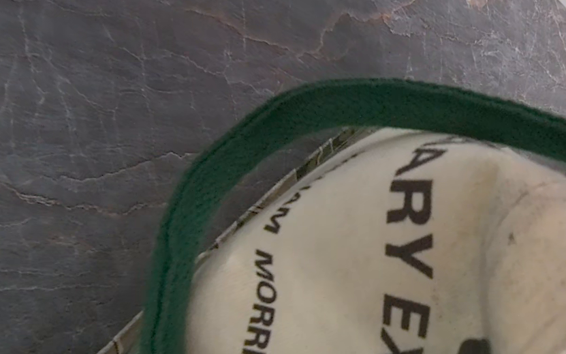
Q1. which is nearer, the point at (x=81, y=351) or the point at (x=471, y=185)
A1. It's the point at (x=471, y=185).

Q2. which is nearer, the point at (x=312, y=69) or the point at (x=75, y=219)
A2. It's the point at (x=75, y=219).

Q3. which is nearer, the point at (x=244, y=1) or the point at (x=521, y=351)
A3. It's the point at (x=521, y=351).

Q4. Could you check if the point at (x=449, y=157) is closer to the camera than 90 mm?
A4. No

